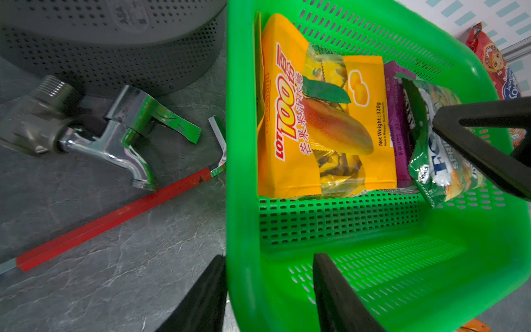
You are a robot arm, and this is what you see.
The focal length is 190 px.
Query: My fingers need to get to the dark perforated disc seen at (159, 67). Left or right, up or down, forward or back, by how much each?
Options: 103 mm left, 83 mm up, 134 mm forward | 103 mm right, 83 mm up, 134 mm forward | 103 mm right, 83 mm down, 134 mm forward | 103 mm left, 83 mm down, 134 mm forward
Result: 103 mm left, 83 mm up, 134 mm forward
